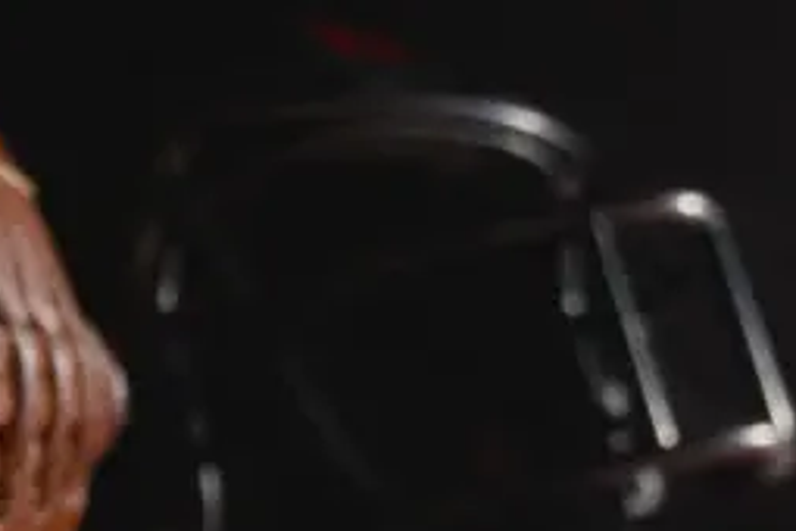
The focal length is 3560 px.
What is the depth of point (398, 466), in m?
1.419
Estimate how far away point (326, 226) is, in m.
1.397
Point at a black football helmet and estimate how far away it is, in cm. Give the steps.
Location: (410, 370)
Endpoints: (104, 470), (747, 282)
Size in the image = sqrt((747 - 104)^2 + (470 - 282)^2) = 670 px
Real size: about 26.0 cm
Distance from the camera = focal length * real size / size in the image = 3560 * 26.0 / 670 = 138.1 cm
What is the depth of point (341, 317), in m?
1.417
